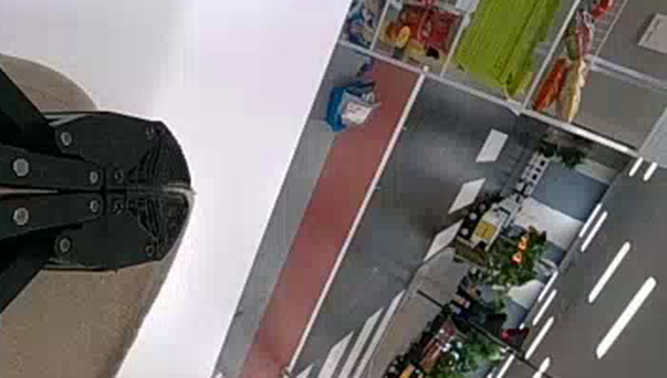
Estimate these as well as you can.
Query: Estimate the distance between the camera and pixel (356, 244).
1: 1617 centimeters
2: 985 centimeters
3: 600 centimeters
4: 365 centimeters
Result: 4
Query: Answer this for the image: pixel (443, 267) closer to the camera than pixel (615, 261)?
1: Yes
2: No
Result: 2
Query: Looking at this photo, is pixel (503, 154) farther from the camera than pixel (405, 155)?
1: Yes
2: No
Result: 1
Query: Distance of pixel (439, 123) from camera < 300 centimeters?
1: No
2: Yes
Result: 1
Query: Give me the direct distance from pixel (643, 10) to pixel (443, 267).
1: 741 centimeters
2: 1427 centimeters
Result: 1
